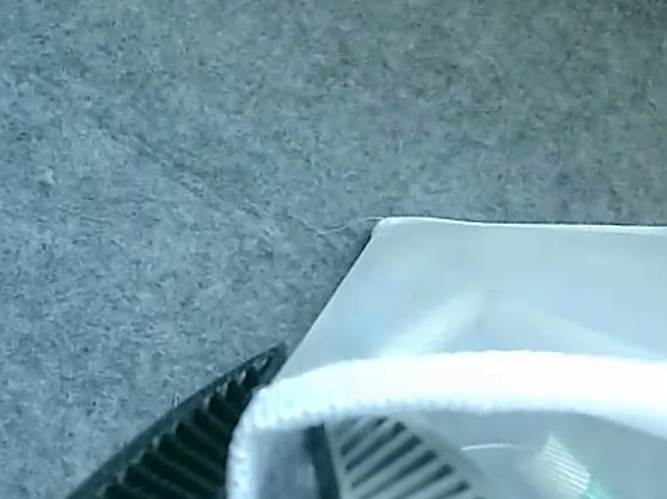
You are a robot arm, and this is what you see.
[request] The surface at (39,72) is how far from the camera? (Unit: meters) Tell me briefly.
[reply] Seen from the camera, the surface at (39,72) lies at a depth of 0.292 m.
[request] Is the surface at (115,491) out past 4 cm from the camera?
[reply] Yes.
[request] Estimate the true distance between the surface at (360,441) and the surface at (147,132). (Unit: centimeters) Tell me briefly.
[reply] As the crow flies, the surface at (360,441) to the surface at (147,132) is 22.1 cm.
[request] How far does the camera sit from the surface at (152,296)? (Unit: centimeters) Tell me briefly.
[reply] The surface at (152,296) has a depth from the camera of 27.6 cm.
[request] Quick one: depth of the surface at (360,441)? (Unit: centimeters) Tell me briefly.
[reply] Relative to the camera, the surface at (360,441) sits at a depth of 10.2 cm.
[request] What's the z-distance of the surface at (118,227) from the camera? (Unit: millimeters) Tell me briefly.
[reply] The surface at (118,227) has a depth from the camera of 281 mm.
